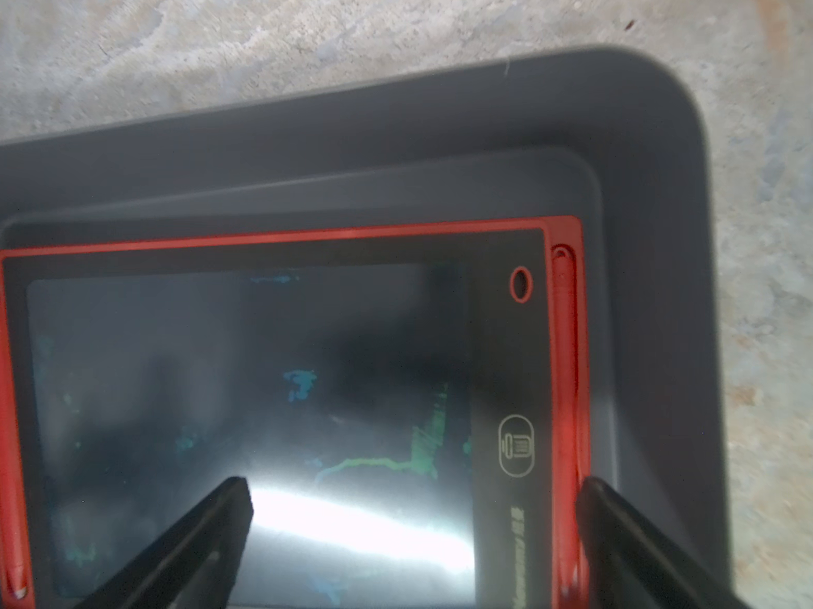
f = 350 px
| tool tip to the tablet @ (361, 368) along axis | 34 millimeters |
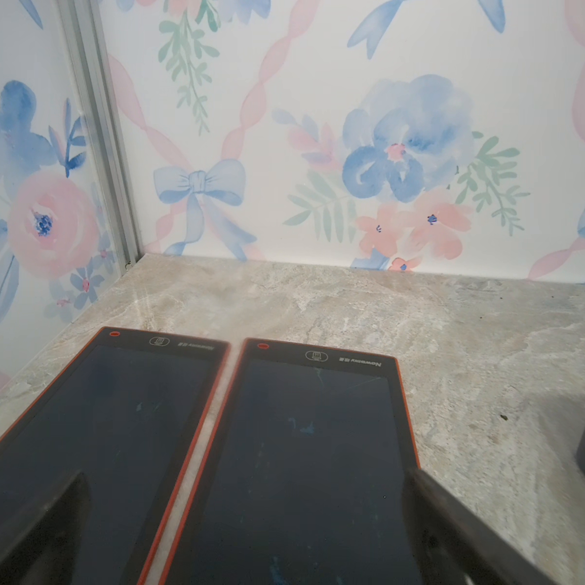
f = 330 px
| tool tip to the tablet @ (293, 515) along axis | 57 millimeters |
